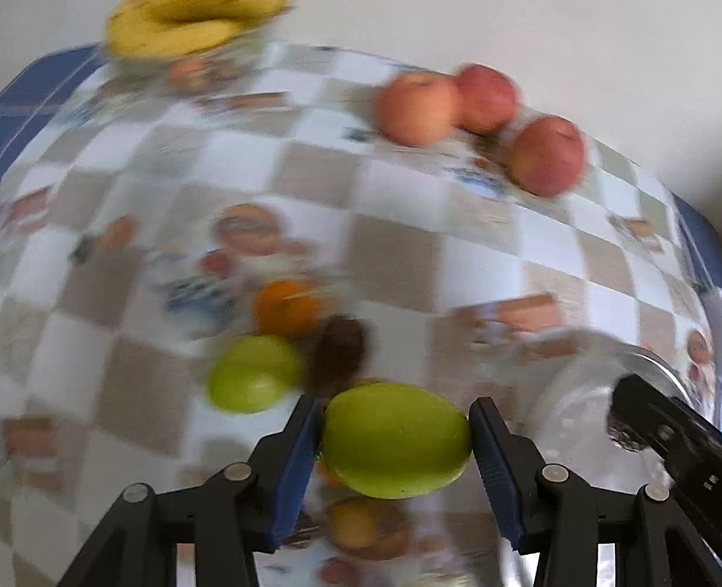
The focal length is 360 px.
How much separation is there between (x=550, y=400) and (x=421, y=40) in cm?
38.6

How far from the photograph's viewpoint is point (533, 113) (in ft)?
1.19

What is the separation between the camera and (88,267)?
20.3 cm

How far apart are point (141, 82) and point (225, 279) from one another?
0.923ft

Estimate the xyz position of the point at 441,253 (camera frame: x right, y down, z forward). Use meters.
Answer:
(0.056, -0.028, 0.246)

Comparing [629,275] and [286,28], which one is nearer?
[629,275]

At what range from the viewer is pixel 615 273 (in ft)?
0.88

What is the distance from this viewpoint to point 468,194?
277 millimetres

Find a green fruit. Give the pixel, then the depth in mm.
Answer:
[396, 442], 95 mm

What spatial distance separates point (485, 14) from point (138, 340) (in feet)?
1.43

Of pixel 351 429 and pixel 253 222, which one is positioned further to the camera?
pixel 253 222

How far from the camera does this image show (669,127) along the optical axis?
31.1 cm

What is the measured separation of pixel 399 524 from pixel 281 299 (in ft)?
0.46

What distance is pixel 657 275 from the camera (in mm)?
285

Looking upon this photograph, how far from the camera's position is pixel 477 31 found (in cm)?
30.7

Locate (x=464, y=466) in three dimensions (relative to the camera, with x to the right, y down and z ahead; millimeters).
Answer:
(32, 55, 102)

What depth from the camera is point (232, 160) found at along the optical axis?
25.5cm
